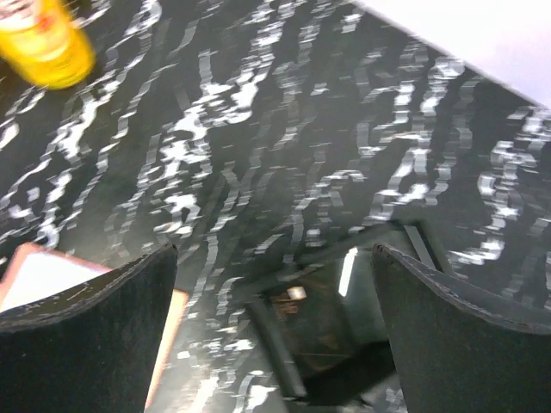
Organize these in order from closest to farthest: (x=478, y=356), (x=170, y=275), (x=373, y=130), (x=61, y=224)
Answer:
1. (x=478, y=356)
2. (x=170, y=275)
3. (x=61, y=224)
4. (x=373, y=130)

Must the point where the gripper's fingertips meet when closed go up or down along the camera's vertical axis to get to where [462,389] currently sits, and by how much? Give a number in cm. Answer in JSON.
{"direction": "down", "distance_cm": 2.2}

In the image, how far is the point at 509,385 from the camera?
63 millimetres

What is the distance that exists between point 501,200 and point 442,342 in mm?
381

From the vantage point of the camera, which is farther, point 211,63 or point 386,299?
point 211,63

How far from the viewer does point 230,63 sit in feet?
1.224

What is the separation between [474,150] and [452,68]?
0.352 feet

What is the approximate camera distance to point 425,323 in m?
0.095

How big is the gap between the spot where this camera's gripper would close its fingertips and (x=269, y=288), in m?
0.195

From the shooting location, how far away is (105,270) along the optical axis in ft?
1.040

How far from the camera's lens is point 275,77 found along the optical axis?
1.240 feet

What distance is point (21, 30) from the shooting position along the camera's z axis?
26.5 cm

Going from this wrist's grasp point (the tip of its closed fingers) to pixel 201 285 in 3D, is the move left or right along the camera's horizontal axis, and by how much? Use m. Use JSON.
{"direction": "left", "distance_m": 0.074}

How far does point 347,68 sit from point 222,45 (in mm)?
146

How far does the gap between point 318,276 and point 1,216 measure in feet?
1.011

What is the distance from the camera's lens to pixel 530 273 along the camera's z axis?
15.02 inches

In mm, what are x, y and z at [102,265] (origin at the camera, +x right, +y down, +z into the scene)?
(-168, 53, 318)

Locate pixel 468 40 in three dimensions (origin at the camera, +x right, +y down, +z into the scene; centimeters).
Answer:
(22.0, -19.7, 38.7)

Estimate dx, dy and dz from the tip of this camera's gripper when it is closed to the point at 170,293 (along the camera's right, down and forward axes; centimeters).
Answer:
(-4.3, 1.5, -1.0)

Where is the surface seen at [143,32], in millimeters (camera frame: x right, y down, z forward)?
(-148, -194, 365)

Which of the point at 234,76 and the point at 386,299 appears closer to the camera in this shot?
the point at 386,299

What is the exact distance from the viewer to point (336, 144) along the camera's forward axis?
14.74 inches

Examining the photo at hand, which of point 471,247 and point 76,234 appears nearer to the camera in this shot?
point 76,234

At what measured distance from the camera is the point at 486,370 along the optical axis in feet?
0.221

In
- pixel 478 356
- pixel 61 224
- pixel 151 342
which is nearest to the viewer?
pixel 478 356

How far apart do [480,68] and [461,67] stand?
0.077 ft

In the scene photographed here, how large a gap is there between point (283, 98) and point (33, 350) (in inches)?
13.86
